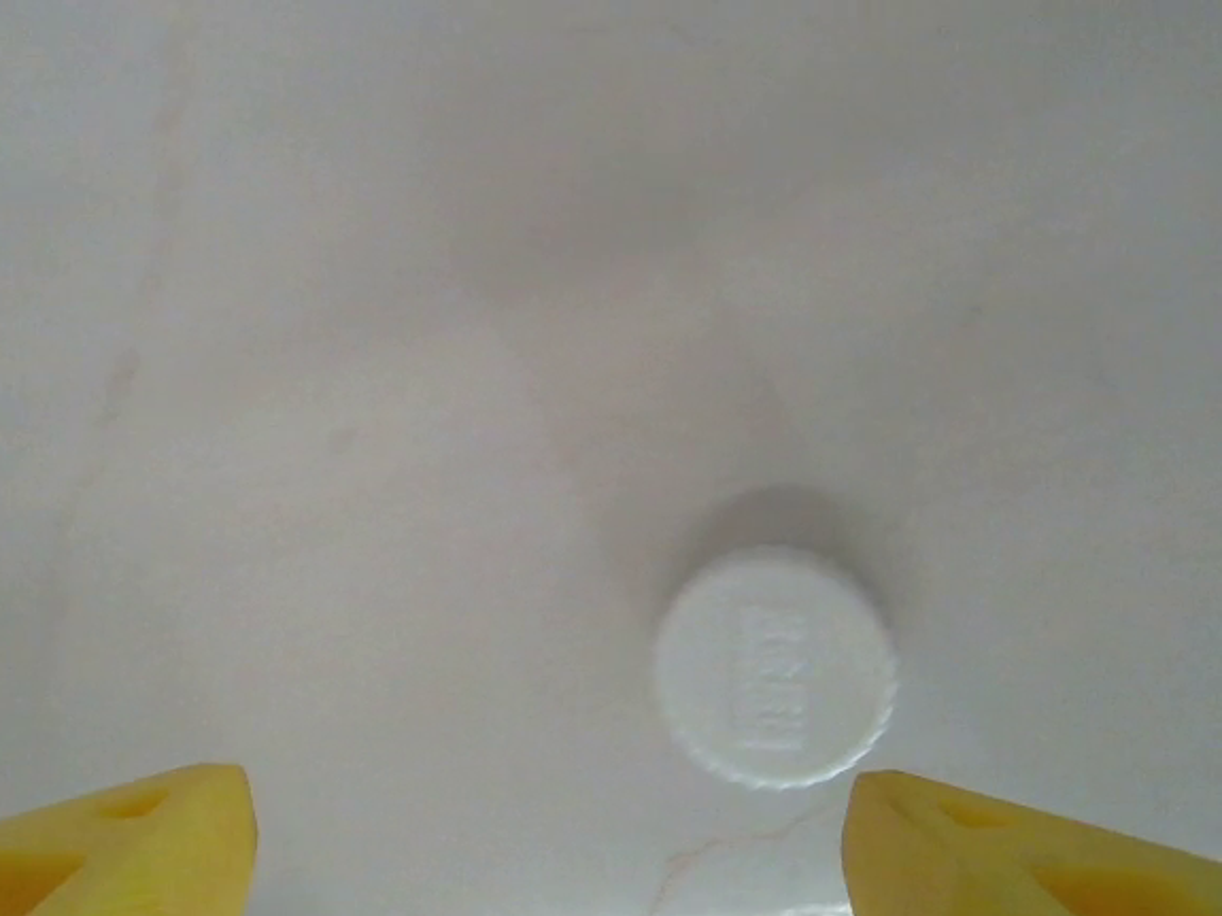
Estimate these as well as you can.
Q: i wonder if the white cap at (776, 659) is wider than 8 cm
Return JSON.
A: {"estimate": false}
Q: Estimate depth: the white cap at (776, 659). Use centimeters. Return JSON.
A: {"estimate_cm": 14.4}
